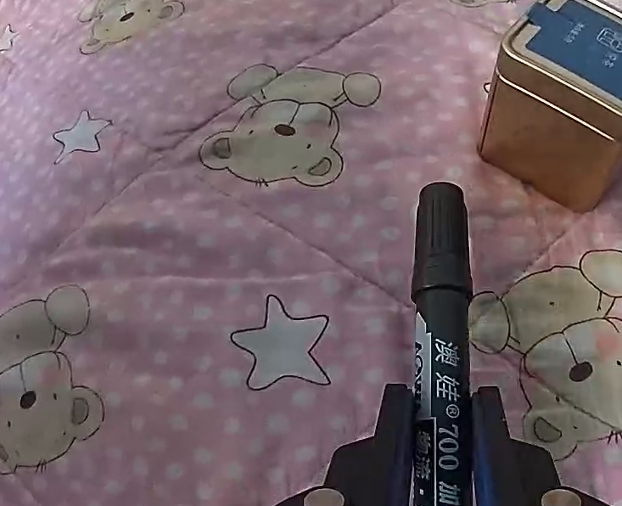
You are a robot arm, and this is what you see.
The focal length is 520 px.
the surface at column 6, row 267 depth (from camera) - 178 mm
farther of the surface at column 55, row 45 and the surface at column 515, row 77 - The surface at column 55, row 45
depth diff the surface at column 476, row 44 - the surface at column 524, row 485 - 121 mm
